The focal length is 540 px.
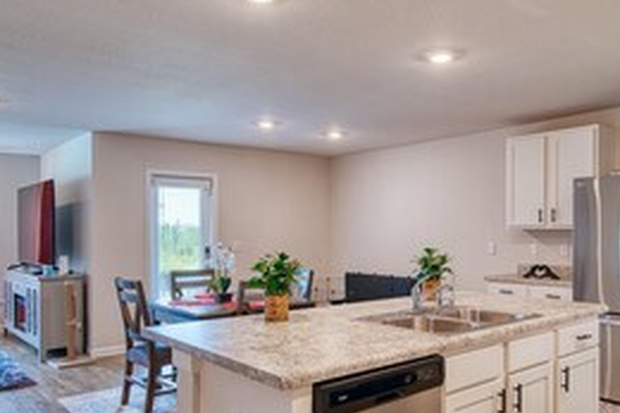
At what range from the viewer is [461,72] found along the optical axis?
144 inches

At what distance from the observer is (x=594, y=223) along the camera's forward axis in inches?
166

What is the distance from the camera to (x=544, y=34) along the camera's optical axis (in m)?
2.95

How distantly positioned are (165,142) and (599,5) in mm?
4915

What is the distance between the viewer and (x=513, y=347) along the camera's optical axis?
242cm

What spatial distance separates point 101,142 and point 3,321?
3.38 meters

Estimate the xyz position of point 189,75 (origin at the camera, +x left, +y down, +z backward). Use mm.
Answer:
(802, -879, -3723)

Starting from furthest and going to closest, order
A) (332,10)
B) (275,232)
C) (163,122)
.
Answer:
(275,232), (163,122), (332,10)

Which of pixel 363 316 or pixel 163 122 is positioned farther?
pixel 163 122

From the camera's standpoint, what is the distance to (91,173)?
5.90 metres

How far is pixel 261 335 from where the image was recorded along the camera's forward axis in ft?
7.27

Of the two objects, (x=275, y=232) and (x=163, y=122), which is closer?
(x=163, y=122)

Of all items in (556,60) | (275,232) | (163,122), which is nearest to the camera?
(556,60)

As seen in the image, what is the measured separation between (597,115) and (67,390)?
531 centimetres

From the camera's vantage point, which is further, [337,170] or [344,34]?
[337,170]

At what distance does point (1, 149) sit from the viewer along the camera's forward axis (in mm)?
7472

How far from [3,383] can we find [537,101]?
208 inches

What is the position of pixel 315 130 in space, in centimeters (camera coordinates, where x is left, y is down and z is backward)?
(-9, -80, -576)

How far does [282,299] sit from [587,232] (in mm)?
2967

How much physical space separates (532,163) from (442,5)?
2.82 metres

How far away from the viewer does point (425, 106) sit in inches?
182

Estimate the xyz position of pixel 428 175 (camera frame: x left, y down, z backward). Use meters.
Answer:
(-1.46, -0.36, -6.47)

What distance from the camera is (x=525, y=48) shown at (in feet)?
10.4
